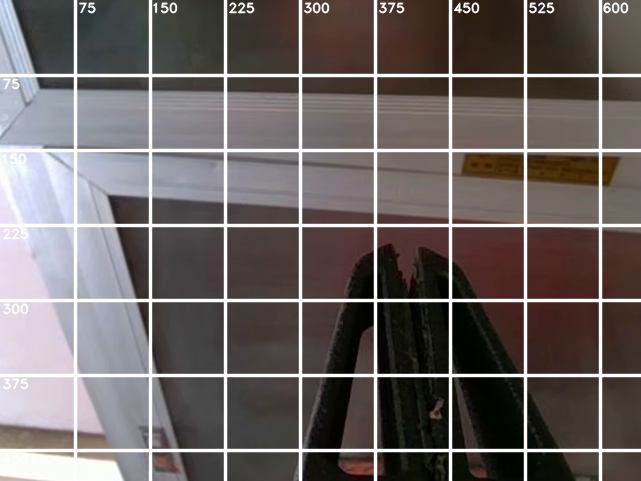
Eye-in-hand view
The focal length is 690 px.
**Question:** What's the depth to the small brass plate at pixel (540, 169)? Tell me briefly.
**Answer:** 40.6 cm, roughly.

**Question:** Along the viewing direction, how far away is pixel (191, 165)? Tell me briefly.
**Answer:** 44.3 cm from the camera.

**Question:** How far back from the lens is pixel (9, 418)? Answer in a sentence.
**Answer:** Its depth is about 110.1 cm.

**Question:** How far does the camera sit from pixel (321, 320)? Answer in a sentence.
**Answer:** I'd estimate 52.9 cm.

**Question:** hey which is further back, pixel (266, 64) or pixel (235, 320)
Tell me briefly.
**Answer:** pixel (235, 320)

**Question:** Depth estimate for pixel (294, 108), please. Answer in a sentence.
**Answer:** That's 40.5 cm.

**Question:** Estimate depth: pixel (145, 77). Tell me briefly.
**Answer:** About 40.7 cm.

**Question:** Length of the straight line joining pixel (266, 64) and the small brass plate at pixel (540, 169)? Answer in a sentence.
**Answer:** My estimate is 16.7 cm.

